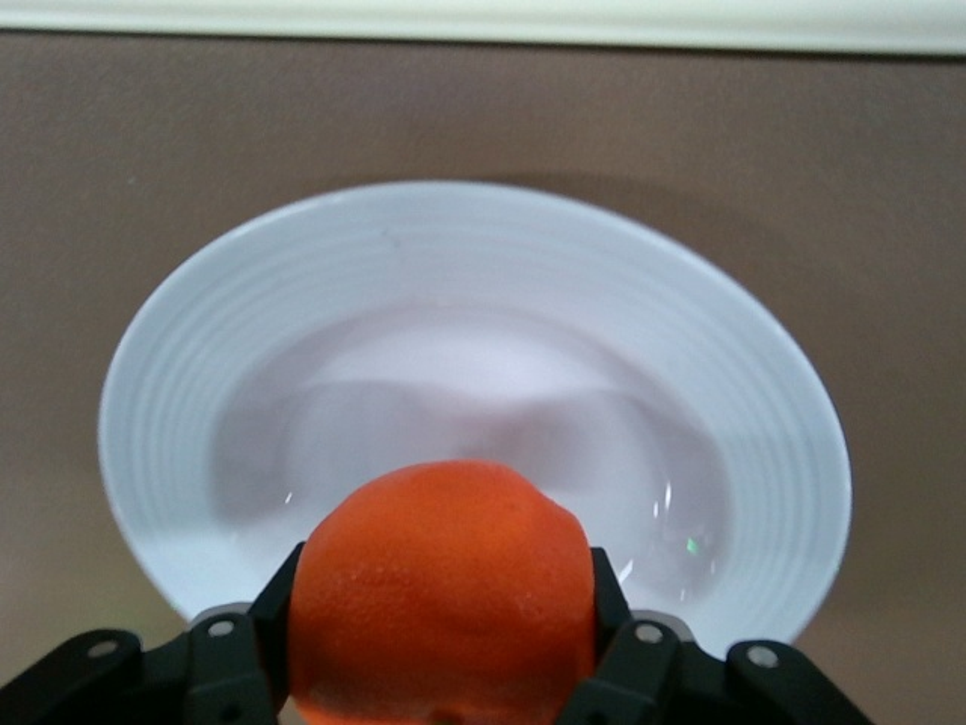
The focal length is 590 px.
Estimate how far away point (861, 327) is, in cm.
15.9
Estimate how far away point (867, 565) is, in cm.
20.2
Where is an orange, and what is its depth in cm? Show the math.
Location: (444, 585)
Endpoints: (292, 592), (592, 592)
Span in pixels = 592 - 292 = 300 px
Real span ≈ 6.2 cm
Depth = focal length · real span / span in pixels = 590 · 6.2 / 300 = 12.2 cm
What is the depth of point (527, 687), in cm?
11.1
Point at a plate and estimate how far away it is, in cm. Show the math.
Location: (370, 331)
Endpoints: (106, 384), (843, 436)
Span in pixels = √((843 - 106)² + (436 - 384)²) = 739 px
Real span ≈ 19.3 cm
Depth = focal length · real span / span in pixels = 590 · 19.3 / 739 = 15.4 cm
